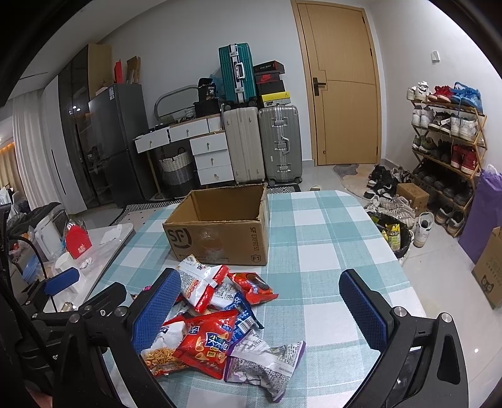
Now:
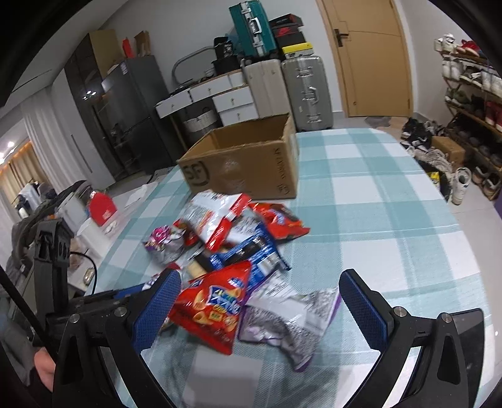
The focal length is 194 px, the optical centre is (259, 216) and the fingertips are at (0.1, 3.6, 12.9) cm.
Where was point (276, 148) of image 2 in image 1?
[252, 227]
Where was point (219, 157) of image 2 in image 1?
[201, 227]
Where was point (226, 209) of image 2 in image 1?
[209, 278]
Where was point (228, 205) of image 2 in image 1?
[211, 275]
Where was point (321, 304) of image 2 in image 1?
[289, 355]
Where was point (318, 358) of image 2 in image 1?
[289, 392]
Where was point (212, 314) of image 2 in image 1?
[209, 353]
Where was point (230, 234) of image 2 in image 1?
[213, 298]
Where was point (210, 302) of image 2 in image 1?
[207, 345]
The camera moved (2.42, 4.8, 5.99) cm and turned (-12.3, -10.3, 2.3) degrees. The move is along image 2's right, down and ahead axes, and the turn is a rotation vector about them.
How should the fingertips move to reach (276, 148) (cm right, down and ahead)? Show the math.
Same point in image 1: (252, 227)
Lens distortion: too large to triangulate
Depth ≈ 29.7 cm
Right of the camera ≈ 2.7 cm
Down from the camera ≈ -11.0 cm
From the fingertips = (right, down, depth) - fingertips = (2.7, -11.0, 29.7) - (0.1, 3.6, 12.9) = (2.6, -14.6, 16.8) cm
Between the fingers? no
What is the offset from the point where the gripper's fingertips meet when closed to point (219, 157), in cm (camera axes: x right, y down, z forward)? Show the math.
Same point in image 1: (201, 227)
Lens distortion: too large to triangulate
Depth ≈ 33.1 cm
Right of the camera ≈ -7.3 cm
Down from the camera ≈ -10.7 cm
From the fingertips = (right, down, depth) - fingertips = (-7.3, -10.7, 33.1) - (0.1, 3.6, 12.9) = (-7.4, -14.3, 20.2) cm
Between the fingers? no
